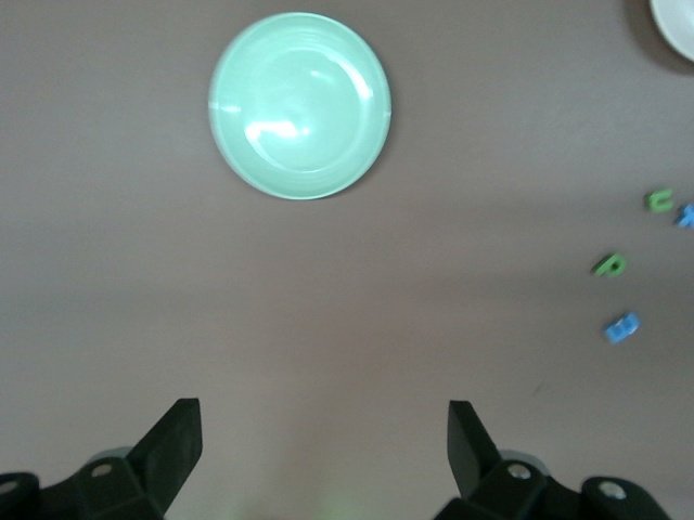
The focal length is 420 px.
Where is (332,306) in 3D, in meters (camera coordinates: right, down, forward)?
(-0.024, 0.054, 0.550)

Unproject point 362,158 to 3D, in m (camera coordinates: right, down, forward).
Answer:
(0.014, -0.124, 0.492)

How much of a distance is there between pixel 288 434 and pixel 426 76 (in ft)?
1.659

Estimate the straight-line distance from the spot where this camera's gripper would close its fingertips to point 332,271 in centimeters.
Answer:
37.9

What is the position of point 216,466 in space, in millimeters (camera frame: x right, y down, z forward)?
(-197, 297, 614)

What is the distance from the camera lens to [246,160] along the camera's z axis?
495 mm

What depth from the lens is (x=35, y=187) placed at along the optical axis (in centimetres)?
52.7

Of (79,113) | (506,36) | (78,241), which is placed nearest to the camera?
(506,36)

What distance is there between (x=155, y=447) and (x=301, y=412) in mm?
497

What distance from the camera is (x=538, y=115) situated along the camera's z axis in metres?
0.487

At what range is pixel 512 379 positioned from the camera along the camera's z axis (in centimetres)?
56.6

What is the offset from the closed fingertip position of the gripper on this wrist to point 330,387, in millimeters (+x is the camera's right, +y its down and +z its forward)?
(-18, 106, 413)

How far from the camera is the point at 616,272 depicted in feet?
1.718

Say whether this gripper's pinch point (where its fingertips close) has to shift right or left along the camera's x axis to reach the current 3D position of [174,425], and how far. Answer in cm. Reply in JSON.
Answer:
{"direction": "left", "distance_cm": 4.4}

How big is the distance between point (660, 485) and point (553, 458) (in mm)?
160

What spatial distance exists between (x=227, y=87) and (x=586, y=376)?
0.584 meters

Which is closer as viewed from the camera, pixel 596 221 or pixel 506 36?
pixel 506 36

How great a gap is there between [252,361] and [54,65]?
1.421 ft

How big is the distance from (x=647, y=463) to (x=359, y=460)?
40.7cm

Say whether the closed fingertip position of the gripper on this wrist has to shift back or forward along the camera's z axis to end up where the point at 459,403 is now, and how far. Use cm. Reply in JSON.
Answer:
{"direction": "back", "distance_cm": 1.8}

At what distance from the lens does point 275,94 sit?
0.488m

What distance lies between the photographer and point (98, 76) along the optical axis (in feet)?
1.619

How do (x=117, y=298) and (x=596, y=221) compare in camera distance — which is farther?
(x=117, y=298)

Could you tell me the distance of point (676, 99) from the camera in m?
0.478

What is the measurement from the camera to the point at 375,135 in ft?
1.591

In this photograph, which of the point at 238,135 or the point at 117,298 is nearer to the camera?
the point at 238,135

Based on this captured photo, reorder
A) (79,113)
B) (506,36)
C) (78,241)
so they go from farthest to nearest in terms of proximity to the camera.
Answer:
(78,241), (79,113), (506,36)
